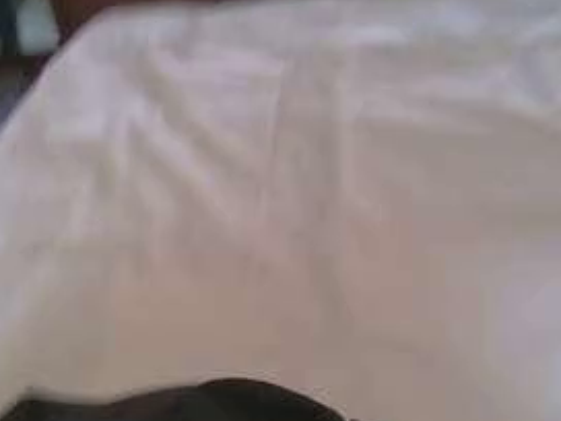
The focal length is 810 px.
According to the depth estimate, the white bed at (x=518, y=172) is 845 millimetres from the camera.
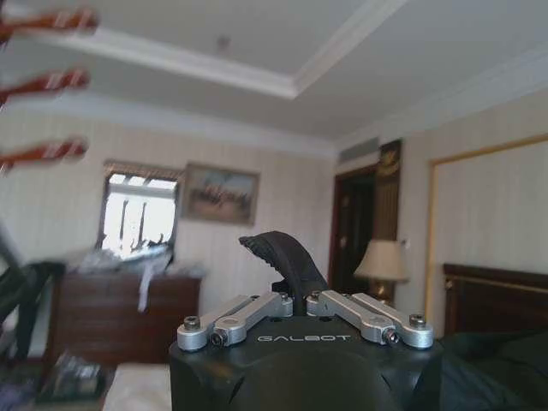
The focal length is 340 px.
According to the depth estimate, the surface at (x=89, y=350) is 2714 millimetres from the camera.
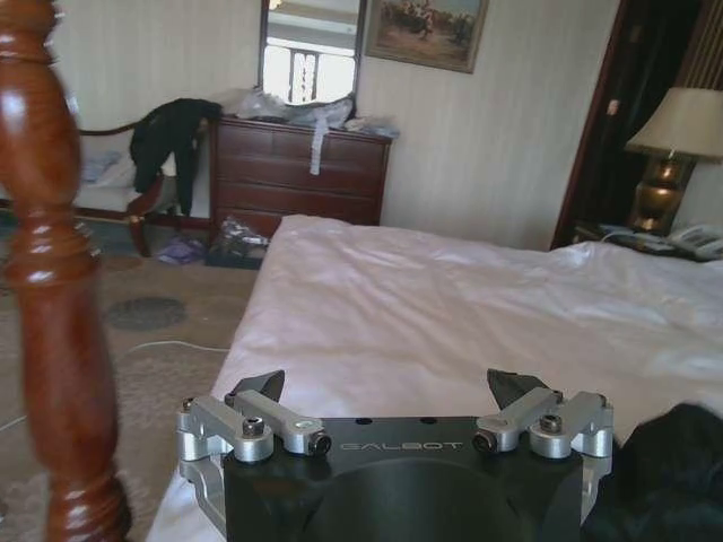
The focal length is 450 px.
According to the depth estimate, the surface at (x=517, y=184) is 3612 millimetres from the camera.
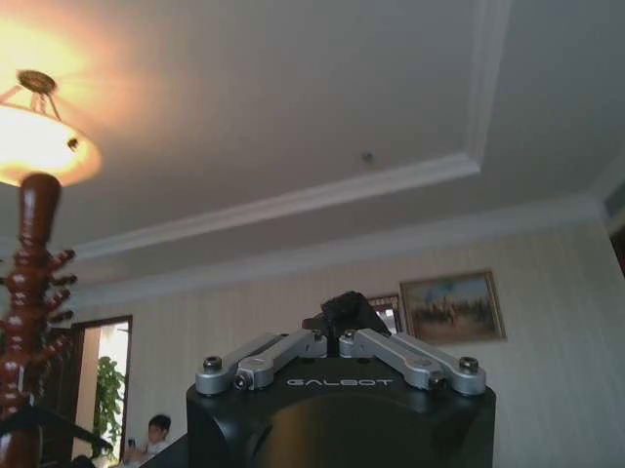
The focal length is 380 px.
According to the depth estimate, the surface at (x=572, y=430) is 2875 millimetres from the camera.
